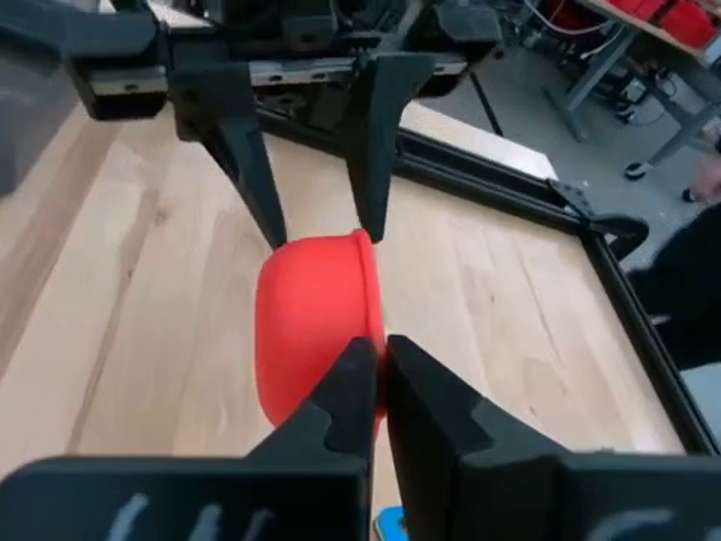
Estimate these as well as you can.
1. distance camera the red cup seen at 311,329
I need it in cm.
About 10 cm.
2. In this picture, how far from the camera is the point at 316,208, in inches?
About 17 in.
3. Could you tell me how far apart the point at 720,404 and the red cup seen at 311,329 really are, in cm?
About 247 cm.
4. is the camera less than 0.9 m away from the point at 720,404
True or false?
False.
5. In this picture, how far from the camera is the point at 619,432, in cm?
About 42 cm.
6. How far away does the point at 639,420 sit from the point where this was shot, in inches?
About 17 in.
